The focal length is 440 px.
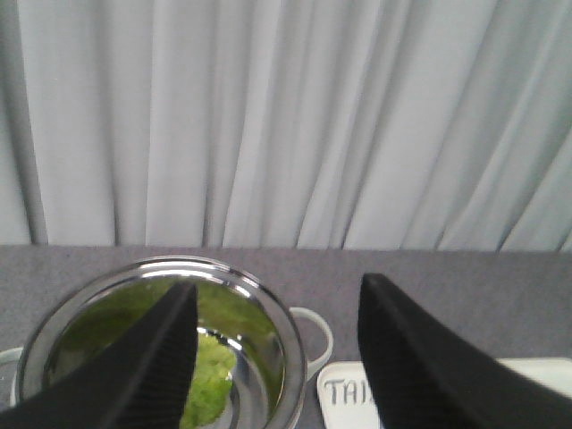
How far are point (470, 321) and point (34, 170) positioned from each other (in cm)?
67.1

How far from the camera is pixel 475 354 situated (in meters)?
0.079

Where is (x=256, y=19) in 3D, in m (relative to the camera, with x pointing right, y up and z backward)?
(-0.024, 0.215, -0.542)

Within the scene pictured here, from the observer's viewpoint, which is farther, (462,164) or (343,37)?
(462,164)

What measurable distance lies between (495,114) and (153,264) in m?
0.551

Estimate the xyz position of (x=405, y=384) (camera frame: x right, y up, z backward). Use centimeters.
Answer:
(2.5, -3.7, -8.6)

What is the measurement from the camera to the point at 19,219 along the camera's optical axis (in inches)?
25.65

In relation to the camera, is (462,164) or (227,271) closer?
(227,271)

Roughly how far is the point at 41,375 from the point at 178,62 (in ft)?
1.225

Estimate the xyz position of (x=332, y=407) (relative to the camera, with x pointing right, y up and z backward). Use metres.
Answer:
(0.065, -0.244, -0.509)

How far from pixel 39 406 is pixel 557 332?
2.581 feet

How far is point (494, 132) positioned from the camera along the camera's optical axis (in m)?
0.696

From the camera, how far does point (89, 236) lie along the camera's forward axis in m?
0.683

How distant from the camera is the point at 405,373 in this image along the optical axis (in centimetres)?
8.6

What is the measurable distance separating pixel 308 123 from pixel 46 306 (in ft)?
1.423

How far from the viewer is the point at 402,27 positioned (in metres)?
0.588

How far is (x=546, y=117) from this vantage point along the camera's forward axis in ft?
2.331

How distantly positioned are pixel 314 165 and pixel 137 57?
294mm

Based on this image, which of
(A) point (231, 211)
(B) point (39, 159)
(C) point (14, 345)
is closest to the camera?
(C) point (14, 345)

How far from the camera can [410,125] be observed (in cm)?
65.9

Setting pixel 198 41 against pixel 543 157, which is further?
pixel 543 157

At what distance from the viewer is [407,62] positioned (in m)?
0.619

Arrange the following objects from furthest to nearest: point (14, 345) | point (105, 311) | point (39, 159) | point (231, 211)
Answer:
point (231, 211), point (39, 159), point (14, 345), point (105, 311)
